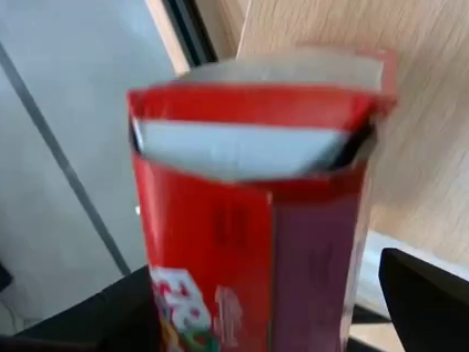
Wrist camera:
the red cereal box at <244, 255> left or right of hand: Left
